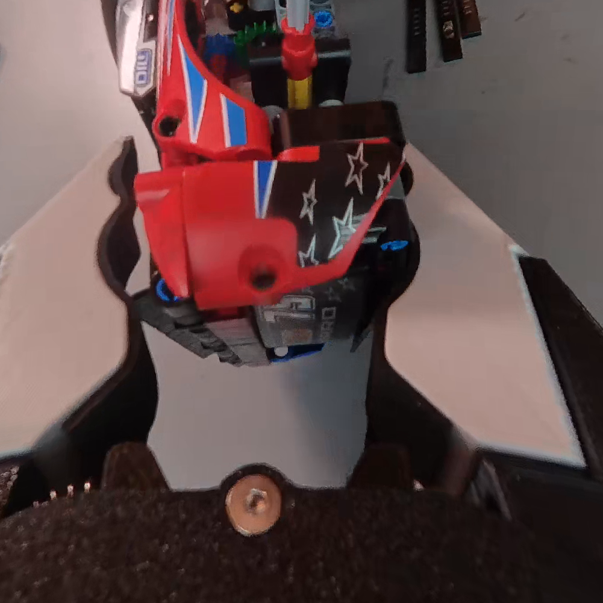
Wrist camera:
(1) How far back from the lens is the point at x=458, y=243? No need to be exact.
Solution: 0.10 m from the camera.
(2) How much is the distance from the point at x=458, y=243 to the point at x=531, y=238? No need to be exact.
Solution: It comes to 0.10 m.
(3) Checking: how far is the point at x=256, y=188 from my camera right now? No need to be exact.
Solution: About 0.08 m.
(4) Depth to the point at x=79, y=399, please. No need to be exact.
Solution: Maybe 0.07 m.
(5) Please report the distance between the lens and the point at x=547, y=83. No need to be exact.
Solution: Roughly 0.19 m.
